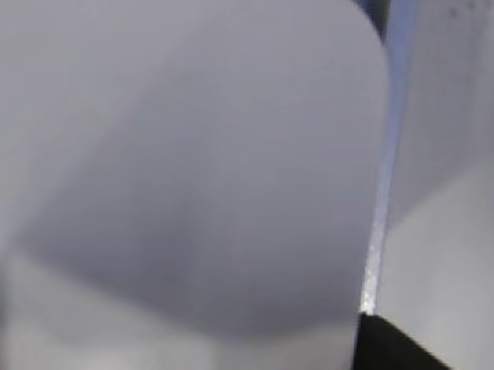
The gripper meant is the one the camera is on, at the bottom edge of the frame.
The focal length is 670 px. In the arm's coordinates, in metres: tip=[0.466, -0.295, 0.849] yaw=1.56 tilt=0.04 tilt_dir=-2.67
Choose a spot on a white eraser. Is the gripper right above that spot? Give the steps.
White eraser: at (169, 257)
Where the gripper would land: (151, 358)
Offset right in the image: about 0.003 m
Offset up in the image: about 0.026 m
Image right, in the arm's axes = (cos(yaw), sin(yaw)) = (cos(1.56), sin(1.56)) = (0.011, 1.000)
Image up, in the arm's axes = (-sin(yaw), cos(yaw)) = (-1.000, 0.011)
Move = offset right * image right + offset up * image up = 0.003 * (0.011, 1.000) + 0.026 * (-1.000, 0.011) = (-0.026, 0.003) m
Target = tip + move = (0.466, -0.295) + (-0.026, 0.003) = (0.440, -0.292) m
Distance to move = sqrt((-0.026)^2 + 0.003^2) = 0.026 m
Lined up (within 0.02 m)? 0.026 >= 0.02, so no
